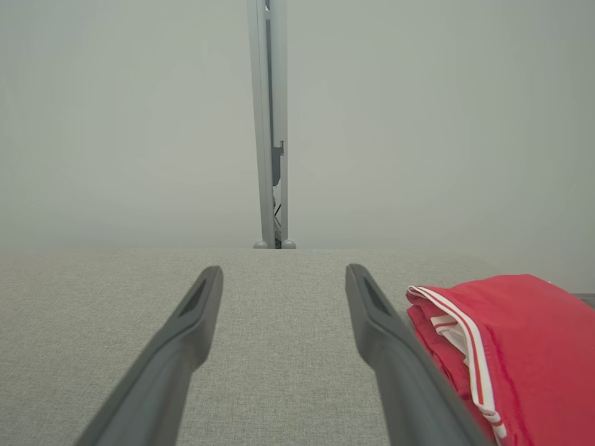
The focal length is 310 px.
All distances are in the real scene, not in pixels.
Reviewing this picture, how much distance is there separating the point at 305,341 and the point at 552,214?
0.79 metres

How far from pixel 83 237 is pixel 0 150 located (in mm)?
281

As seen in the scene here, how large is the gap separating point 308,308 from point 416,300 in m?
0.12

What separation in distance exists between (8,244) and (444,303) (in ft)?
3.46

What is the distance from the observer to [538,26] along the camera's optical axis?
62.5 centimetres

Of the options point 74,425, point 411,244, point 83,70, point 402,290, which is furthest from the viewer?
point 411,244

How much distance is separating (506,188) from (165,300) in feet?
2.60

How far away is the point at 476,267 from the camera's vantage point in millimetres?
502

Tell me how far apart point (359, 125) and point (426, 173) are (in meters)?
0.20

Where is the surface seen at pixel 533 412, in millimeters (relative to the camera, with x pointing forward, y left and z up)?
(229, -174, -140)

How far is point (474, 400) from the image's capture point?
239mm

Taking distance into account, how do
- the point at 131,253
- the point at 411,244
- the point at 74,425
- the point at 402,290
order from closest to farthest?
the point at 74,425 < the point at 402,290 < the point at 131,253 < the point at 411,244

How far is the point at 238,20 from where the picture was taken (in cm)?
61.9

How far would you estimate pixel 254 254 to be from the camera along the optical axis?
51.7 cm

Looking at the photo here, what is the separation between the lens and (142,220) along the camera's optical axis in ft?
2.56

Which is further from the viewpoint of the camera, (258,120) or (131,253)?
(258,120)

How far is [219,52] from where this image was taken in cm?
64.2

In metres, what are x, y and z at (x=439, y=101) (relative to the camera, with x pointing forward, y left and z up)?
(0.687, -0.309, 0.264)

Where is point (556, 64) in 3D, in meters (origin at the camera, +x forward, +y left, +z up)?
(0.651, -0.542, 0.333)

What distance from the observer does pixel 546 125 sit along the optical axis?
2.302 ft

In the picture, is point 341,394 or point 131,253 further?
point 131,253

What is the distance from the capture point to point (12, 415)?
0.786 ft
